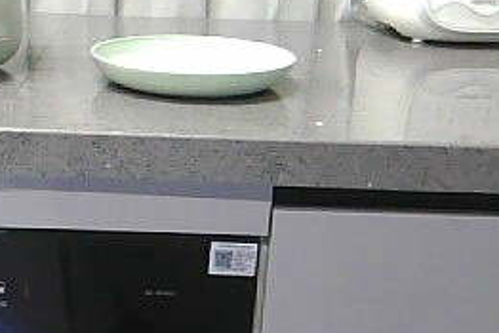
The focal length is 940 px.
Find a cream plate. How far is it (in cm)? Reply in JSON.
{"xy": [159, 54], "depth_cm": 98.6}
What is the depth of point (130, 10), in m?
1.347
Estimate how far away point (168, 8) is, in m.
1.338
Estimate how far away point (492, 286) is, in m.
0.801
